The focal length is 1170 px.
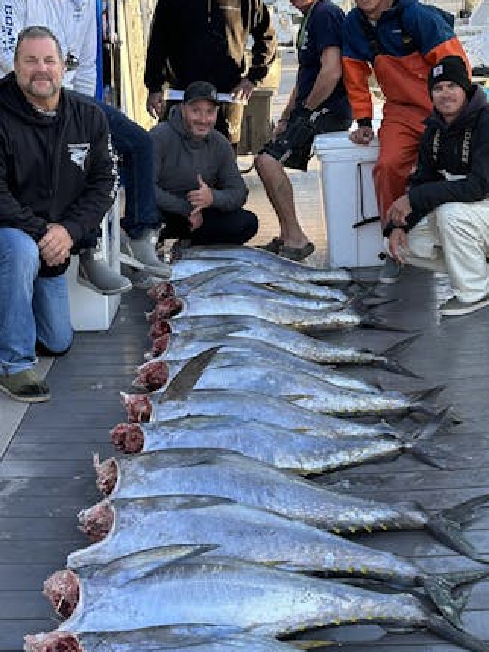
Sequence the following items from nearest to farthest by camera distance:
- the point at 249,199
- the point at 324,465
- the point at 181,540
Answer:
1. the point at 181,540
2. the point at 324,465
3. the point at 249,199

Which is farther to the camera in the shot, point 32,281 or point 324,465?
point 32,281

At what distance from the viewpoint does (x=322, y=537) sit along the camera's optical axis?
125 inches

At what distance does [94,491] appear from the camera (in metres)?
4.03

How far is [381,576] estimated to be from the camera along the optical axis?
3119 mm

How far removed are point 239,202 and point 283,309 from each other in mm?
1546

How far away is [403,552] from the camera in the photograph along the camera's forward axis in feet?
11.4

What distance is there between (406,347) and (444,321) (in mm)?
604

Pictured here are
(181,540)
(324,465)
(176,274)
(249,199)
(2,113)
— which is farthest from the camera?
(249,199)

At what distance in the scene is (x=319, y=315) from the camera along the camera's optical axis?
560 cm

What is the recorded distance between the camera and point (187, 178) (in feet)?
22.5

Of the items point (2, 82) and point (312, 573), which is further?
point (2, 82)

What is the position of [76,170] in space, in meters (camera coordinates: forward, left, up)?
(5.26, 0.75, 0.69)

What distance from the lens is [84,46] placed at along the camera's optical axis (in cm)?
606

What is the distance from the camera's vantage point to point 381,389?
15.2 ft

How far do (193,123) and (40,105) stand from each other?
168 cm

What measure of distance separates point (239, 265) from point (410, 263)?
1.13 metres

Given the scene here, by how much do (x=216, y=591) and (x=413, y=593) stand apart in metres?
0.56

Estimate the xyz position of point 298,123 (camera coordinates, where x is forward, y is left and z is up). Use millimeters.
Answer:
(7643, -351, 1313)

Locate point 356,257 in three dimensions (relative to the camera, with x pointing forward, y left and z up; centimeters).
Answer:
(724, -69, 42)

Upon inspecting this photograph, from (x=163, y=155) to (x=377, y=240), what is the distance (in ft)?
4.63

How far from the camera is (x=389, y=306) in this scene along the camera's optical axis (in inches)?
249

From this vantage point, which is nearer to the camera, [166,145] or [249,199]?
[166,145]
